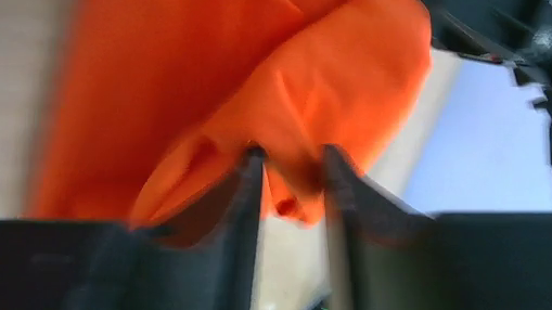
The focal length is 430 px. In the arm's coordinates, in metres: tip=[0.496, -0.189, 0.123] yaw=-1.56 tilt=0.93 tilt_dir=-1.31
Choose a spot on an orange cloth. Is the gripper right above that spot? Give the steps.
Orange cloth: at (206, 53)
Where the gripper would land: (295, 145)
Error right in the picture ~ 0.033 m (measured parallel to the ground, though from here the point appears left of the landing spot)
Error up in the picture ~ -0.012 m (measured parallel to the ground, though from here the point appears above the landing spot)
Picture right, in the arm's axes = (cos(yaw), sin(yaw)) = (cos(-1.56), sin(-1.56)) = (0.011, -1.000)
Picture up, in the arm's axes = (-sin(yaw), cos(yaw)) = (1.000, 0.011)
Move = error right * picture right + error up * picture up = 0.033 * (0.011, -1.000) + (-0.012) * (1.000, 0.011) = (-0.012, -0.033) m
Goal = tip + move = (0.496, -0.189) + (-0.012, -0.033) = (0.484, -0.222) m
Distance to move = sqrt((-0.012)**2 + (-0.033)**2) = 0.035 m
Lined up (within 0.02 m)? 0.035 >= 0.02, so no
